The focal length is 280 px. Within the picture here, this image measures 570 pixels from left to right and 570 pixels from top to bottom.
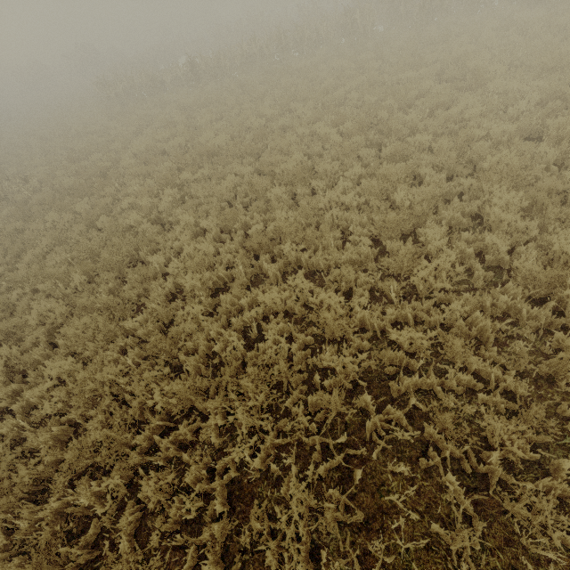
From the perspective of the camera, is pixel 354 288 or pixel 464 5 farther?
pixel 464 5

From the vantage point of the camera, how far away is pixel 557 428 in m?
3.05

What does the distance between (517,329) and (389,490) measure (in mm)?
2788

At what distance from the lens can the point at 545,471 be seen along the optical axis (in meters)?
3.06

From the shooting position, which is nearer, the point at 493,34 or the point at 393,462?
the point at 393,462

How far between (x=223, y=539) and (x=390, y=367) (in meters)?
2.84

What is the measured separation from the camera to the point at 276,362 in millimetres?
4441

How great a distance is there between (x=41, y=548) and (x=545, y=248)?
26.5 feet

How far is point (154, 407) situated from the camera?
4.23m

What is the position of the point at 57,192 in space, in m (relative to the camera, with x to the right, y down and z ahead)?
(-9.37, -3.80, 11.73)

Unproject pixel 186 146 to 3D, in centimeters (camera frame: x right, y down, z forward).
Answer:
(-411, -579, 1191)

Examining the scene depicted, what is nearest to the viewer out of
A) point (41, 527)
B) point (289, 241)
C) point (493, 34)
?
point (41, 527)

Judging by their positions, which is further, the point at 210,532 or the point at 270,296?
the point at 270,296

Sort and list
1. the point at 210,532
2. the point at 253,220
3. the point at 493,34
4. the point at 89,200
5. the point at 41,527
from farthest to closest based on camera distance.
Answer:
1. the point at 493,34
2. the point at 89,200
3. the point at 253,220
4. the point at 41,527
5. the point at 210,532

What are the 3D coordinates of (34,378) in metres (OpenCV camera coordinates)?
(-4.70, 1.74, 5.34)

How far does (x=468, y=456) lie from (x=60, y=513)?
17.2 feet

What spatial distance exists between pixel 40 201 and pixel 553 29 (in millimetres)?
20340

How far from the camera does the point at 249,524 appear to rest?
3.09m

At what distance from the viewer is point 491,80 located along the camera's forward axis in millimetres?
9102

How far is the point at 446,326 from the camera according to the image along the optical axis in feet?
14.4

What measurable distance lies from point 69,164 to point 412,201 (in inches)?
590

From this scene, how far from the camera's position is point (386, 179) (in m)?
6.54

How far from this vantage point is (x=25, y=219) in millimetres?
10328
